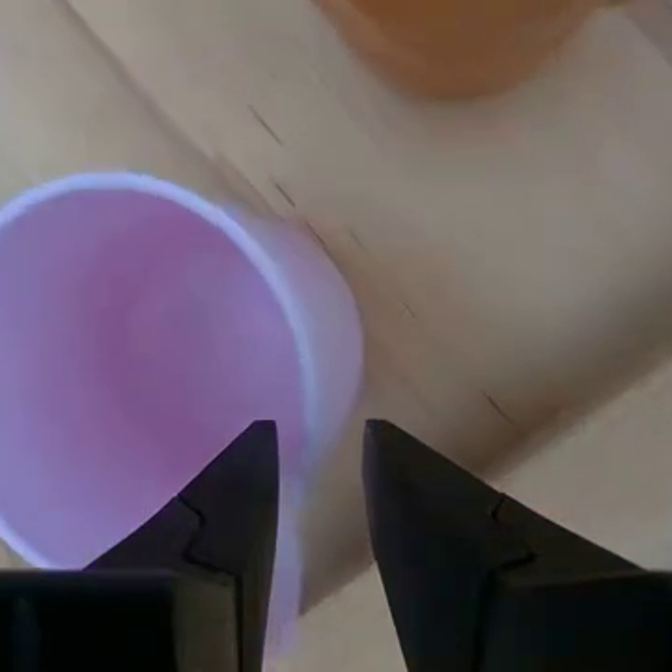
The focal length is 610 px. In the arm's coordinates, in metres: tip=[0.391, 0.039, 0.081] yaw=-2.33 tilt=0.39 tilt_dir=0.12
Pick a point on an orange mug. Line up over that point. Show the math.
Orange mug: at (448, 47)
Spot straight below the gripper: (389, 368)
Gap right in the picture ≈ 0.016 m
Gap up in the picture ≈ 0.095 m
Picture right, in the arm's axes = (cos(yaw), sin(yaw)) = (cos(-2.33), sin(-2.33)) = (-0.688, -0.725)
Picture up, in the arm's axes = (-sin(yaw), cos(yaw)) = (0.725, -0.688)
Move = gap right * picture right + gap up * picture up = 0.016 * (-0.688, -0.725) + 0.095 * (0.725, -0.688) = (0.058, -0.077) m
Target = tip + move = (0.391, 0.039) + (0.058, -0.077) = (0.449, -0.038) m
Length of the move = sqrt(0.058^2 + (-0.077)^2) = 0.096 m
Lined up to begin with (within 0.02 m)? 0.096 >= 0.02, so no
